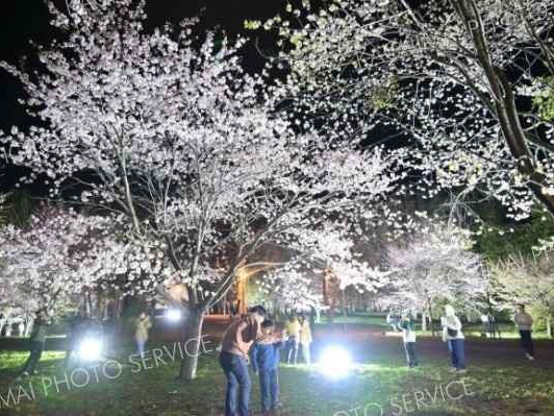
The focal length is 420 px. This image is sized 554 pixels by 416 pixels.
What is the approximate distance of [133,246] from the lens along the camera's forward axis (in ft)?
37.3

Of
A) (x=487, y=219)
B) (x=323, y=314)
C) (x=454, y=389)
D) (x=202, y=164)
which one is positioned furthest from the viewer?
(x=323, y=314)

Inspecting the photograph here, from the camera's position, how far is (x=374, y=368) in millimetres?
12969

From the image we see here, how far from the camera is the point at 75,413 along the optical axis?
7.92m

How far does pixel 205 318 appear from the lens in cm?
5059

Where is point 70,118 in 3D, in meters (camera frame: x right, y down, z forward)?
(-5.32, -2.30, 10.71)

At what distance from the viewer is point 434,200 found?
38313mm

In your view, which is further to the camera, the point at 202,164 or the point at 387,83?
the point at 202,164

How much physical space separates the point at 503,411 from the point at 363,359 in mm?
8668

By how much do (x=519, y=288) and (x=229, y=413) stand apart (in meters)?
25.1

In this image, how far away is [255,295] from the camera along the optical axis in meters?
54.0

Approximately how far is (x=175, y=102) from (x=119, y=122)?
1.86 metres

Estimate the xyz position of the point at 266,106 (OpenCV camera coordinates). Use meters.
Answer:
(-0.32, -2.92, 12.05)

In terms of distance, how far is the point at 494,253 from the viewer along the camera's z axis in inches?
1304

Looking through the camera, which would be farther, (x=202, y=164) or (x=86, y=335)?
(x=86, y=335)

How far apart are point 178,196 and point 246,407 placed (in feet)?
34.1

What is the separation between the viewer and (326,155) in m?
12.7

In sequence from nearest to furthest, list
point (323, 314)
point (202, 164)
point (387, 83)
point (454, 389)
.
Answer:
point (387, 83)
point (454, 389)
point (202, 164)
point (323, 314)

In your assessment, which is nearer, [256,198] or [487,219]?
[256,198]

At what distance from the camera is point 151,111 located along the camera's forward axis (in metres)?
11.4

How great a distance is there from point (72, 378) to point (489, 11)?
1314 cm

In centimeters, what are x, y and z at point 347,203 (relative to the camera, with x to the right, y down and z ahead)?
(219, -13, 1296)

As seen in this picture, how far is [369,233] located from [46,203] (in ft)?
97.4
